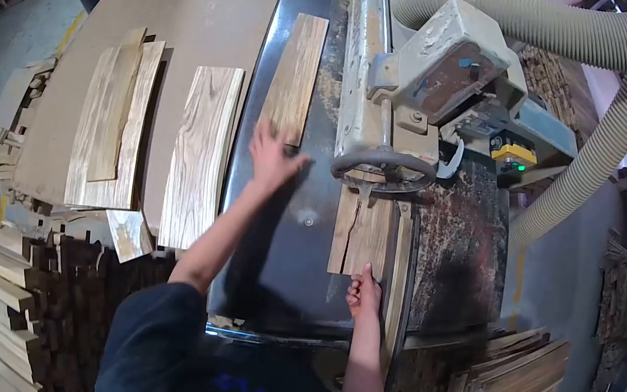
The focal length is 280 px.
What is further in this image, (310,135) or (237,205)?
(310,135)

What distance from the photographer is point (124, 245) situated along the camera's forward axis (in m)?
0.546

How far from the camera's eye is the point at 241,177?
2.045 ft

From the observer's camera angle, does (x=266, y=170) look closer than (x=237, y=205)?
No

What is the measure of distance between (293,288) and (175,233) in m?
0.307

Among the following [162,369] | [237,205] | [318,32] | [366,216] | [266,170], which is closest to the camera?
[162,369]

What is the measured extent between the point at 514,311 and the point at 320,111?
7.411ft

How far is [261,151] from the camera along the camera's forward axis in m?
0.584

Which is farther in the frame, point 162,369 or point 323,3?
point 323,3

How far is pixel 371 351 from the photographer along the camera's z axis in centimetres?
48.1

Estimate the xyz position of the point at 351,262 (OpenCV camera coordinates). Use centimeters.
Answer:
(9.1, 15.6, 63.4)

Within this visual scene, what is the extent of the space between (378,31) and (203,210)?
2.051ft

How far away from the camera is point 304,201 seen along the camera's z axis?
2.154ft

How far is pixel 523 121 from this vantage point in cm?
49.0

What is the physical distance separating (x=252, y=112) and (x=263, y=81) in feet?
0.334

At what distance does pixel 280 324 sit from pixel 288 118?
0.513 metres

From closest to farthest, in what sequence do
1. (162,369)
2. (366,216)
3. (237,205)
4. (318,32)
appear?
(162,369), (237,205), (366,216), (318,32)

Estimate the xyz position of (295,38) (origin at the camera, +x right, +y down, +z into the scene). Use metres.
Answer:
(-0.051, -0.470, 0.728)

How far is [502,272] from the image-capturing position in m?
0.740

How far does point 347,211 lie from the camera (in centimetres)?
65.6

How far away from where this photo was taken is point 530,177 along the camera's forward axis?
797 millimetres

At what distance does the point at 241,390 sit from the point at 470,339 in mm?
825

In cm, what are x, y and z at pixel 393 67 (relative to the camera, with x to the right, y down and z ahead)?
(16.5, -26.0, 50.1)
